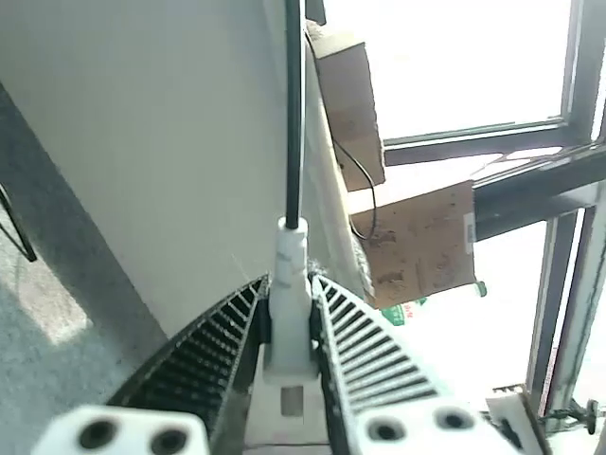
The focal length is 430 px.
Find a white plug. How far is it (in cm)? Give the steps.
Location: (289, 362)
Opposite edges: (291, 229), (291, 386)
Span in the image = 386 - 229 = 157 px
Physical span ≈ 4.6 cm
Depth = focal length * physical span / span in the image = 430 * 4.6 / 157 = 12.6 cm
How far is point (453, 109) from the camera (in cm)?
78.7
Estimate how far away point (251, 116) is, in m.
0.42
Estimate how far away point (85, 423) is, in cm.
7.1
